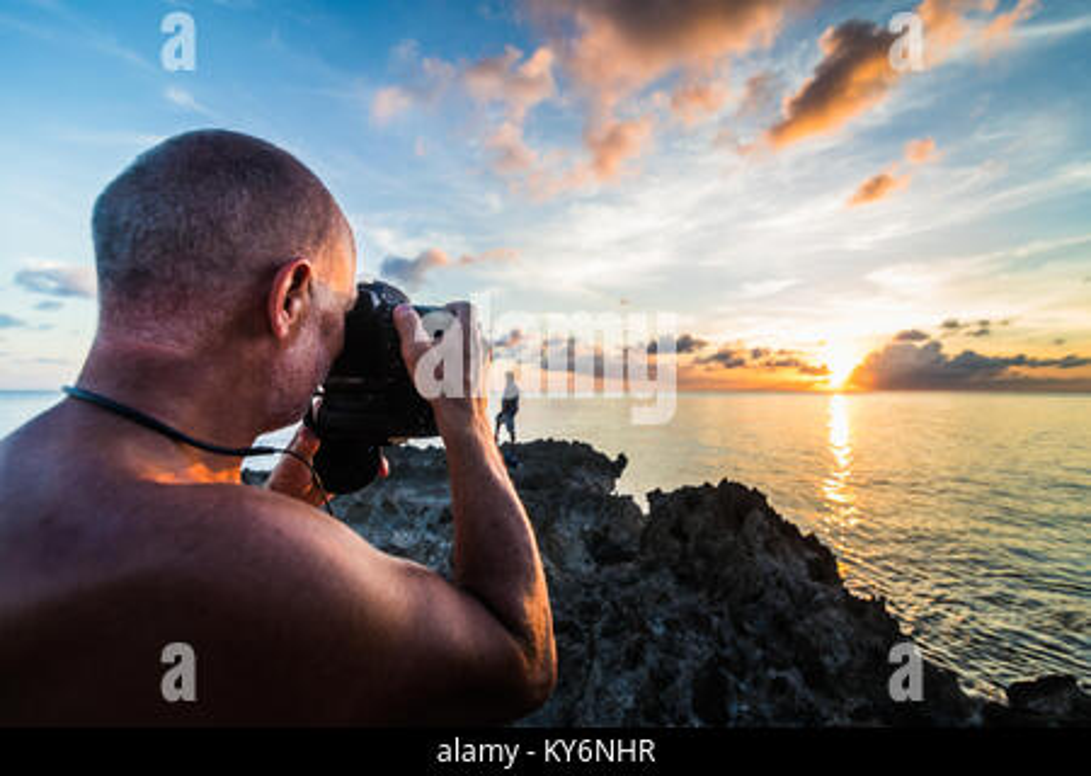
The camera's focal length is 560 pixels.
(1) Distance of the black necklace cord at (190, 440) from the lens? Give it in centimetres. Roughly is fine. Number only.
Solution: 34
